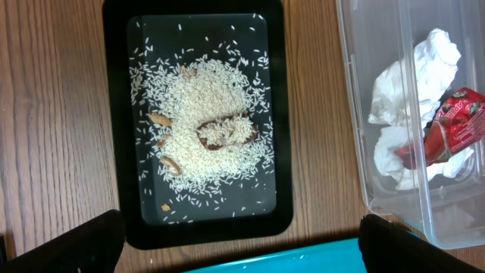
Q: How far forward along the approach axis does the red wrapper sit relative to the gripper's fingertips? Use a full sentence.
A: The along-axis distance from the fingertips to the red wrapper works out to 20.6 cm.
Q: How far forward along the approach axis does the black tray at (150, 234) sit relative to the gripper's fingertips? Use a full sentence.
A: The along-axis distance from the fingertips to the black tray at (150, 234) works out to 14.2 cm.
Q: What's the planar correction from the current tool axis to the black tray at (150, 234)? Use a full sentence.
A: You point straight at the black tray at (150, 234) after moving 11.2 cm left and 16.2 cm down.
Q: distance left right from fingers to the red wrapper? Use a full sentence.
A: The lateral shift required before the jaws line up with the red wrapper is 26.5 cm right.
